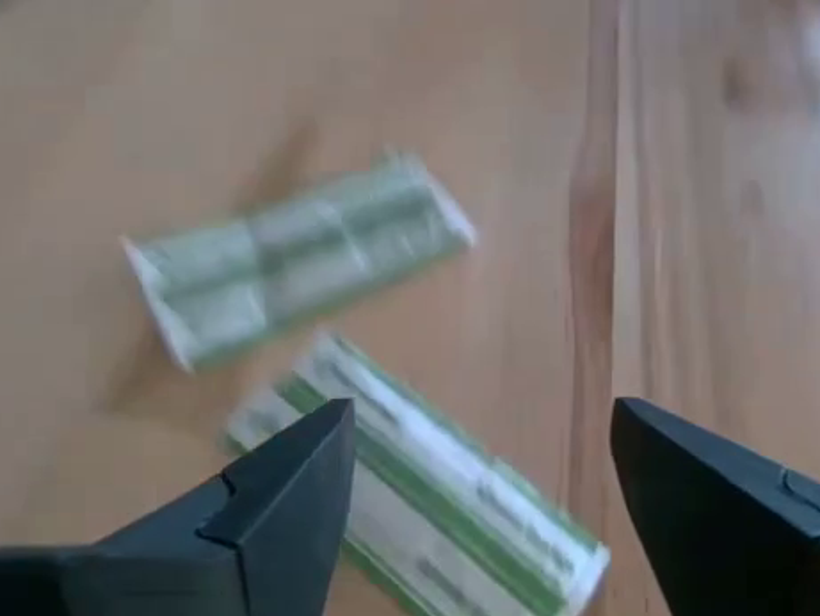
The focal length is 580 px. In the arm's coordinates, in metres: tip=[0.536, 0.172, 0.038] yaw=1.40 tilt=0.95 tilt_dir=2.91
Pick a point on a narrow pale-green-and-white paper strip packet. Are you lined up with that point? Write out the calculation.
Narrow pale-green-and-white paper strip packet: at (465, 543)
Spot straight below the gripper: (470, 479)
Error right in the picture ≈ -0.002 m
Error up in the picture ≈ -0.014 m
Picture right, in the arm's axes = (cos(yaw), sin(yaw)) = (cos(1.40), sin(1.40)) = (0.170, 0.985)
Picture up, in the arm's axes = (-sin(yaw), cos(yaw)) = (-0.985, 0.170)
Move = error right × picture right + error up × picture up = -0.002 × (0.170, 0.985) + (-0.014) × (-0.985, 0.170) = (0.013, -0.004) m
Target = tip + move = (0.536, 0.172) + (0.013, -0.004) = (0.549, 0.168) m
Distance to move = √(0.013² + (-0.004)²) = 0.014 m
Lined up (within 0.02 m)? 0.014 < 0.02, so yes
